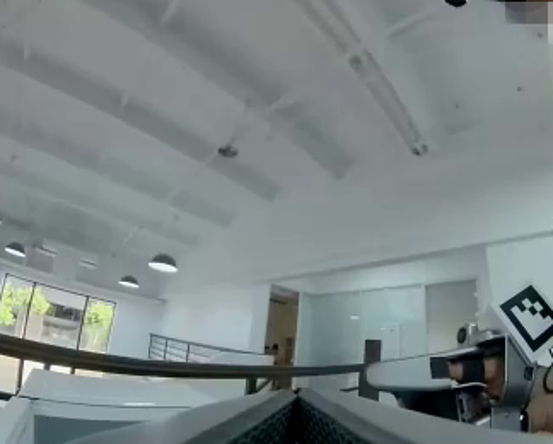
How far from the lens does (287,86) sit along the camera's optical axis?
2955mm

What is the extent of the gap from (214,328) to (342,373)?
4.002 meters

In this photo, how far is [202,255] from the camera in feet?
20.068

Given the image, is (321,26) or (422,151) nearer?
(321,26)

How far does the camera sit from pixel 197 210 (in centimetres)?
542.9

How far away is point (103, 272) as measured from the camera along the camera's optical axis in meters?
6.319

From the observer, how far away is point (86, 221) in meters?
5.758

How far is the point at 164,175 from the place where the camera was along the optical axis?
479.1cm

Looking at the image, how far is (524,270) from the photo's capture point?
6.918ft

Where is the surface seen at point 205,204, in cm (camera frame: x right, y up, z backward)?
(-152.6, 40.1, -554.9)

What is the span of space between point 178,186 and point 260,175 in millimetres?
1631

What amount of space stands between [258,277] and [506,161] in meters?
4.095

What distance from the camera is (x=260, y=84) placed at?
9.763 feet

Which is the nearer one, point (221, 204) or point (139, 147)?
point (139, 147)

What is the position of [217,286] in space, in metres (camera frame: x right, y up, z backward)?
(-1.279, -1.354, -5.372)

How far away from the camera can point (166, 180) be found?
4.914 meters

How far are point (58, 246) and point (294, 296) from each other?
244.51 inches

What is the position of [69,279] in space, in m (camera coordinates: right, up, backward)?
(-5.382, -1.301, -5.658)

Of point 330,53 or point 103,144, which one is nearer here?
point 330,53

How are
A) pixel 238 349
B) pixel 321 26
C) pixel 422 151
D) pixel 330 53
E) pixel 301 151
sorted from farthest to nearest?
pixel 238 349, pixel 301 151, pixel 422 151, pixel 330 53, pixel 321 26

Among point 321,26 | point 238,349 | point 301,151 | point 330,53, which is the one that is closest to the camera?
point 321,26

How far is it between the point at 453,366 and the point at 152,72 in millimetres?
3834

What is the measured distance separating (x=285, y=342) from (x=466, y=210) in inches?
131.14
